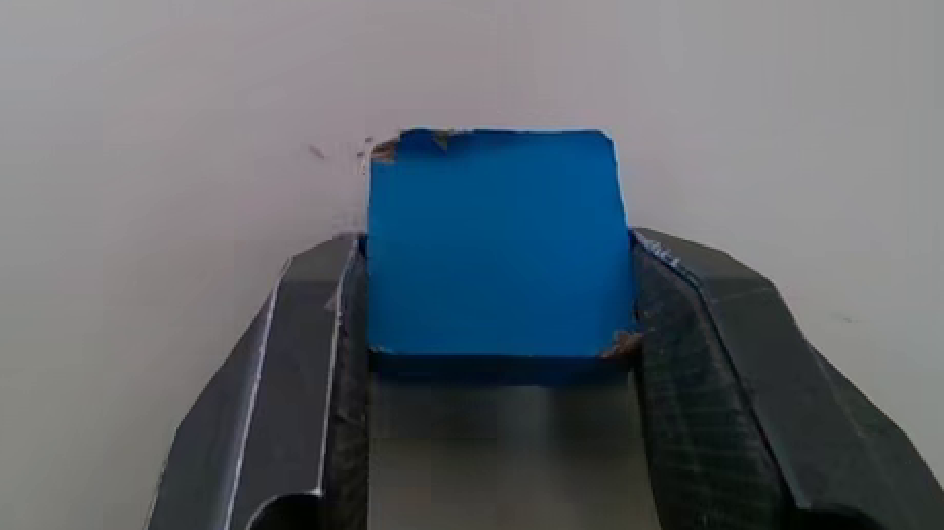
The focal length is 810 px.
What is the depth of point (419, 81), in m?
0.116
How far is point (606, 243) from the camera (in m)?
0.095
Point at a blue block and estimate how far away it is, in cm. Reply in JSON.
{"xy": [499, 241], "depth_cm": 9.6}
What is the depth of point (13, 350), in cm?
10.1
